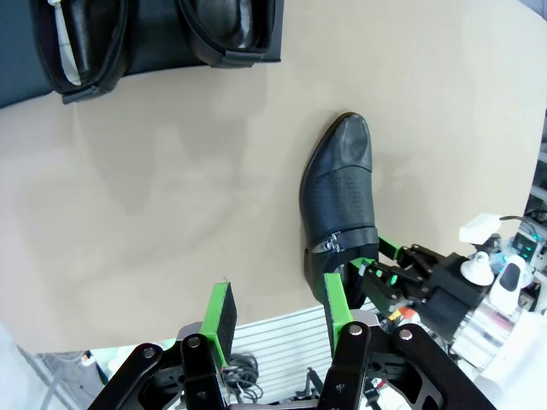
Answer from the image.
Point (295,199) sits 42.2 cm from the camera.
Seen from the camera, point (435,313) lies further off than the low black stand at pixel (158,30) by about 7.0 cm.
From the viewpoint of this photo, point (467,73) is 42.3 cm away.
The distance from the camera to point (542,191) is 174.1 cm.
The image puts point (60,33) at a depth of 17.0 cm.
From the viewpoint of this photo, point (326,351) is 83.2 cm away.
The distance between the lens and point (255,263) is 44.6 cm.
